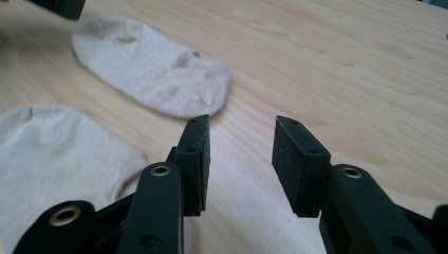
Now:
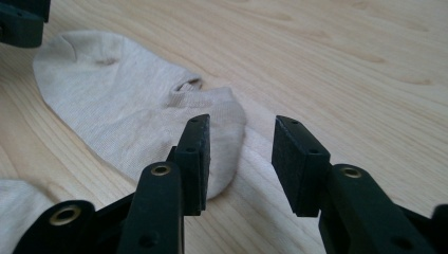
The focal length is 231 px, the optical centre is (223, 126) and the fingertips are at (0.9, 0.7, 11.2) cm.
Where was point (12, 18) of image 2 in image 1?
out of view
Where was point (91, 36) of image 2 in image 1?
[117, 21]
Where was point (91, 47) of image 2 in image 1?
[116, 29]
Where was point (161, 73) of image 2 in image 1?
[170, 48]
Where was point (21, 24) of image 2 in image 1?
[69, 0]
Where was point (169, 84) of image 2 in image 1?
[176, 54]
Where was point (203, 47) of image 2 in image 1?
[200, 36]
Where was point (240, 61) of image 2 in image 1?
[227, 47]
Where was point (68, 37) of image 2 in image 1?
[100, 19]
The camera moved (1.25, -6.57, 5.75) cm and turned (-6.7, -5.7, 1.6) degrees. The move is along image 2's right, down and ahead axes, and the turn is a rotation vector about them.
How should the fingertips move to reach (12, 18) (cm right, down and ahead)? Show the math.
Match in image 1: out of view, so can't triangulate
Depth by eye ≈ 14.2 cm
Right of the camera = (x − centre x) × depth ÷ focal length = (12 − 223) × 14.2 ÷ 231 = -13.0 cm
Down from the camera = (y − centre y) × depth ÷ focal length = (18 − 126) × 14.2 ÷ 231 = -6.6 cm
Offset = (right, down, depth) − fingertips = (-13.0, -6.6, 14.2) − (0.9, 0.7, 11.2) = (-13.9, -7.3, 3.0) cm
Would the fingertips close on that exact spot? no
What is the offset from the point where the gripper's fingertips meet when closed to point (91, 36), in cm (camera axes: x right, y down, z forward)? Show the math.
Match in image 1: (117, 21)
Lens distortion: small
Without the rotation = (117, 21) rotated by (6.7, 5.7, -1.6) degrees = (135, -5)
Parallax in x = 135 − 91 = 44 px
Pixels from centre = 135 − 223 = -88 px
Depth = (focal length × move right − pixels from centre × move ahead) ÷ parallax = (231 × 1.25 − (-88) × 5.75) ÷ 44 = (288.75 − (-506)) ÷ 44 = 794.75 ÷ 44 = 18.1 cm
Right of the camera ≈ -10.5 cm
Down from the camera ≈ -7.2 cm
Offset = (right, down, depth) − fingertips = (-10.5, -7.2, 18.1) − (0.9, 0.7, 11.2) = (-11.4, -7.9, 6.9) cm
Would the fingertips close on that exact spot? no
